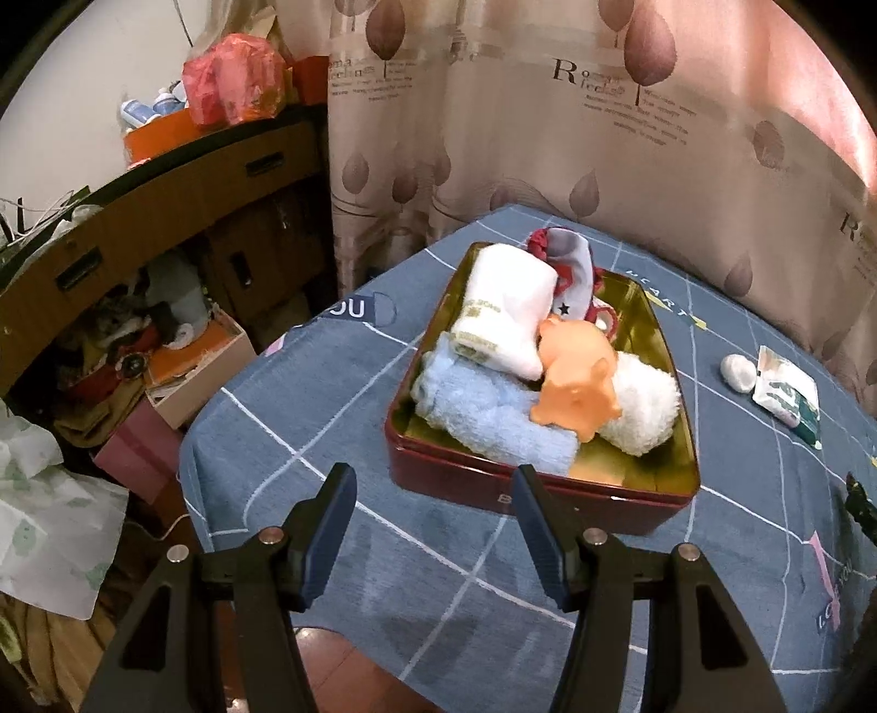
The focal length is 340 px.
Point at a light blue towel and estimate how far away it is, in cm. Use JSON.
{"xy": [482, 411], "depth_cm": 18.5}
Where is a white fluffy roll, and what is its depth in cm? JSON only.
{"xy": [643, 409], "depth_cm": 18.4}
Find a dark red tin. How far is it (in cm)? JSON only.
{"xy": [495, 485], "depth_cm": 15.4}
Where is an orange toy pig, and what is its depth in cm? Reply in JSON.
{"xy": [575, 384], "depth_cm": 16.4}
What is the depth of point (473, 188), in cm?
54.1
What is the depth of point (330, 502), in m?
0.09
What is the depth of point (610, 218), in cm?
44.3
